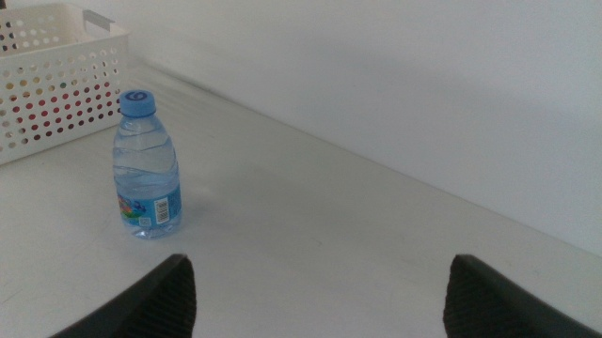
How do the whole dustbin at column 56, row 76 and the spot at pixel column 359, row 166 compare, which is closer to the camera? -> the whole dustbin at column 56, row 76
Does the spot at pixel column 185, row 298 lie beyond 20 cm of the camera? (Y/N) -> N
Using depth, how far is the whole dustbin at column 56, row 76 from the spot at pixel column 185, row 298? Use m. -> 0.531 m
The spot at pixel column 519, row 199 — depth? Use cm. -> 57.0 cm
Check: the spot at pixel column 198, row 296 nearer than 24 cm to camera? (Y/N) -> N
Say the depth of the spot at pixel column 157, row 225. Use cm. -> 46.1 cm
